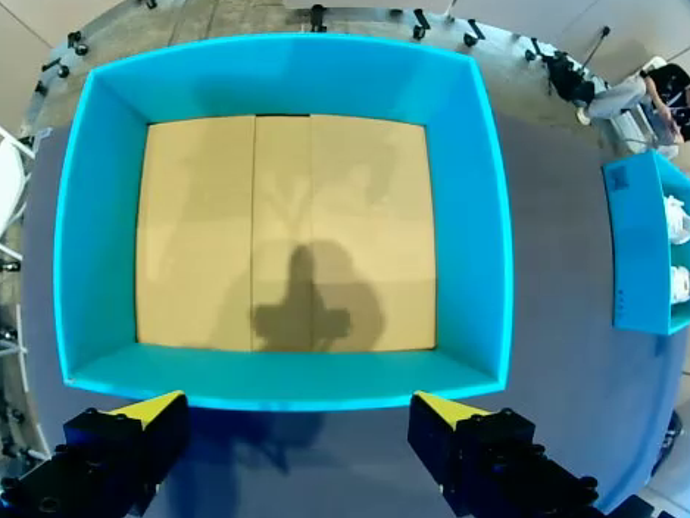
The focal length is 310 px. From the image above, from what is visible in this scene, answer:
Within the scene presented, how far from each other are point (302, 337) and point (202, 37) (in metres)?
1.538

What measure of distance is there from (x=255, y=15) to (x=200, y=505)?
1.804 metres

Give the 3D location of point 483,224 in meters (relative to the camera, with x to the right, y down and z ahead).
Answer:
(0.124, -0.032, 0.257)

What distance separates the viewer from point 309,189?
1.122 ft

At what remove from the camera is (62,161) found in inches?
11.70

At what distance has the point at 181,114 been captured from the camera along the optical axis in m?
0.310

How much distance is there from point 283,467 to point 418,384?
22.4cm

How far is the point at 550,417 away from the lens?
0.383 m

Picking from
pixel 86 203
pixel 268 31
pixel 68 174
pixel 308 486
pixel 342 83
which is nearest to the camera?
pixel 68 174

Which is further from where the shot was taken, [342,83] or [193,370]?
[342,83]

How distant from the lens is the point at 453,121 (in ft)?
0.962

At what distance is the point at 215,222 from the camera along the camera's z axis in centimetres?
32.4

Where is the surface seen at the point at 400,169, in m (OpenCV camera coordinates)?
(0.069, -0.106, 0.360)

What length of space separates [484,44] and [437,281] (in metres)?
1.759

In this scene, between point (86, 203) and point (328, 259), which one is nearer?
point (86, 203)

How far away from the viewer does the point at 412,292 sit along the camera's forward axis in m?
0.353

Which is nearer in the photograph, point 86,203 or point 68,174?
point 68,174

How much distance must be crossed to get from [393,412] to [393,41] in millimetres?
395

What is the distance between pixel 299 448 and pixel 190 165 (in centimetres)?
36.5

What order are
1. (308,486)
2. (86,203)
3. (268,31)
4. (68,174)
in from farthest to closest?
(268,31) > (308,486) > (86,203) > (68,174)

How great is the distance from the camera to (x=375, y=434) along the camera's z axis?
33.9cm

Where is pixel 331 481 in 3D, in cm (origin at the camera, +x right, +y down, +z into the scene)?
(-0.7, 28.5, 32.7)

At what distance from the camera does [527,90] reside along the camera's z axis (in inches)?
53.47
